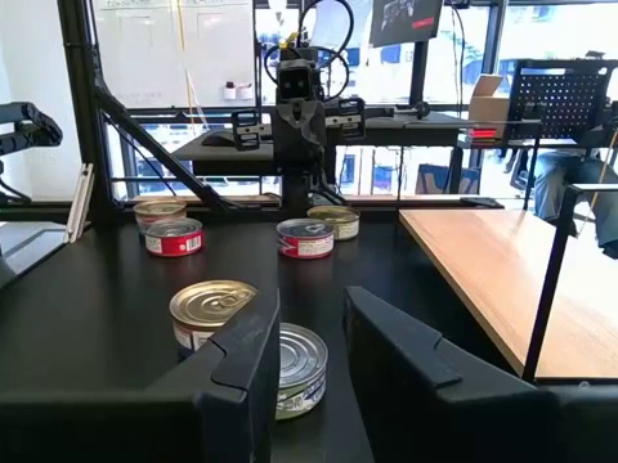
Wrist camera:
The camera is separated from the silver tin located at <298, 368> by 329 mm.
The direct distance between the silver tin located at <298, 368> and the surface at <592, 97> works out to 2371 mm.
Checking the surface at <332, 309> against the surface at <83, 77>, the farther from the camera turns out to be the surface at <83, 77>.
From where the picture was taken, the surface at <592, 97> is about 2110 mm away.
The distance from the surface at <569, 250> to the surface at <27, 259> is 736 mm.
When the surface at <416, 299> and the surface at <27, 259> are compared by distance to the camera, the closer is the surface at <416, 299>.
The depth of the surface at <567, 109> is 2102 mm.
